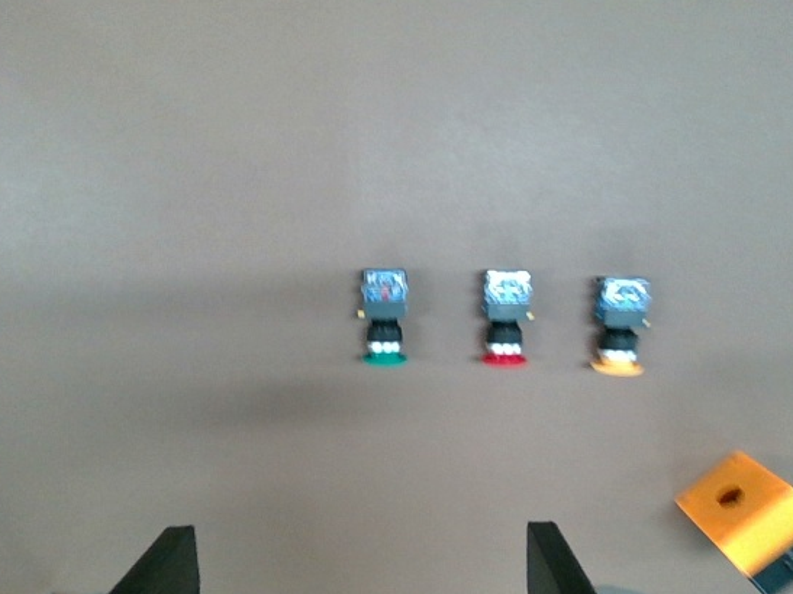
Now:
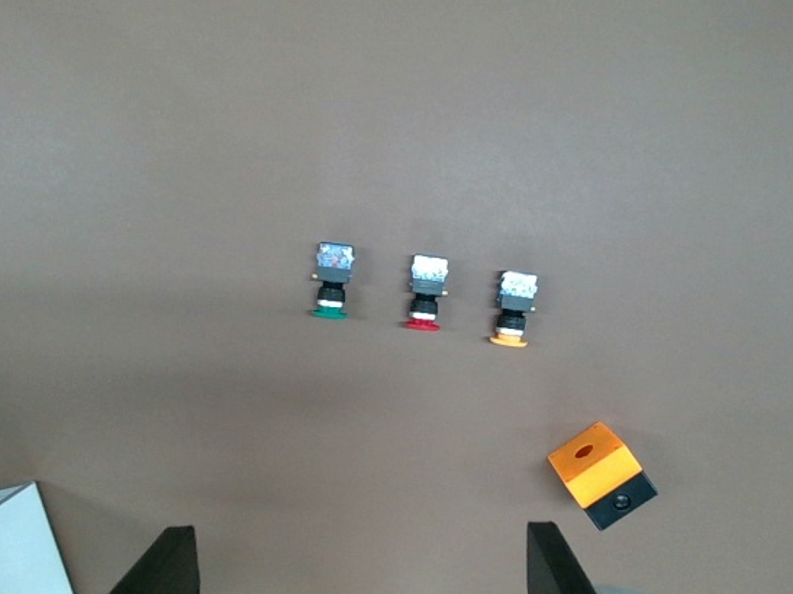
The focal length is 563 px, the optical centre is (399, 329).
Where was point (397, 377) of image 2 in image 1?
[477, 425]
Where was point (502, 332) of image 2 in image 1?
[607, 356]
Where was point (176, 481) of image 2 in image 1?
[220, 578]
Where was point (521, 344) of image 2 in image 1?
[633, 369]
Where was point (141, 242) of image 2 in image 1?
[139, 296]
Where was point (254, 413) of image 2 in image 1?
[304, 488]
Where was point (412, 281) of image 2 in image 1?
[485, 305]
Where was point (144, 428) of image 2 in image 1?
[173, 519]
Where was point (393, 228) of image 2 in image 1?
[452, 239]
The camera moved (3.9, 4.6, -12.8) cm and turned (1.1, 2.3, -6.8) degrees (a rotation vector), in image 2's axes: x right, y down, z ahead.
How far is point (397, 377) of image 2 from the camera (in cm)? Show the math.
Match in image 1: (477, 425)
Lens distortion: small
Without the rotation = (477, 425) rotated by (-1.1, -2.3, 6.8) degrees = (442, 443)
Disparity in y = 443 - 377 = 66 px
Pixels from centre = 443 - 329 = 114 px
Depth = (focal length × move down - pixels from centre × move ahead) / disparity = (563 × 4.6 - 114 × (-12.8)) / 66 = (2589.8 - (-1459.2)) / 66 = 4049 / 66 = 61.3 cm
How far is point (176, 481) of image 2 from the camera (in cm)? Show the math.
Match in image 1: (220, 578)
Lens distortion: small
Without the rotation = (220, 578) rotated by (-1.1, -2.3, 6.8) degrees = (163, 570)
Disparity in y = 570 - 481 = 89 px
Pixels from centre = 570 - 329 = 241 px
Depth = (focal length × move down - pixels from centre × move ahead) / disparity = (563 × 4.6 - 241 × (-12.8)) / 89 = (2589.8 - (-3084.8)) / 89 = 5674.6 / 89 = 63.8 cm
